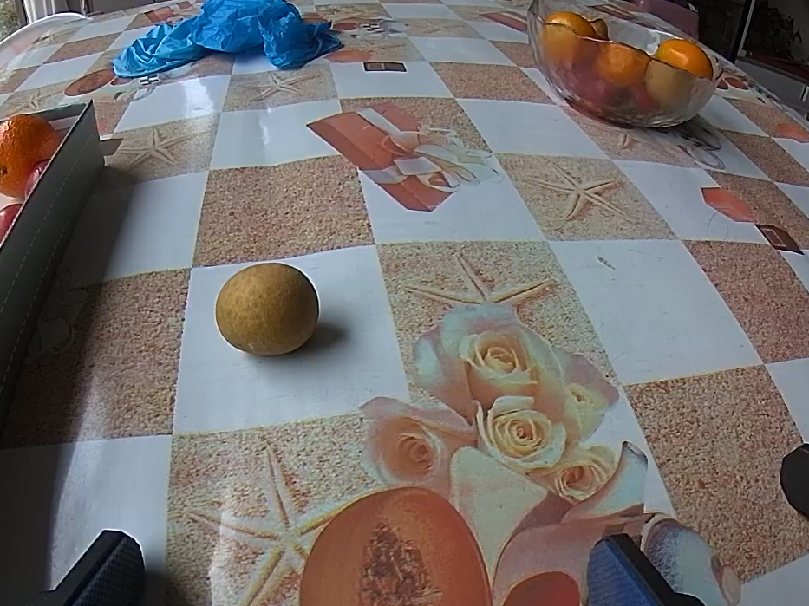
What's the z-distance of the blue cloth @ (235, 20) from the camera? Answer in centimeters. Somewhere near 29.3 cm.
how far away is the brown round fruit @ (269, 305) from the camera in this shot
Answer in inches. I'd estimate 5.2 in.
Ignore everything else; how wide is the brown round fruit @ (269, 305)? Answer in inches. Around 1.1 in, I'd say.
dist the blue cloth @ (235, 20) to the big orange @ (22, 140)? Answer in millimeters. Approximately 190 mm.
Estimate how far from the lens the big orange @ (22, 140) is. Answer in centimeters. 17.9 cm or so.
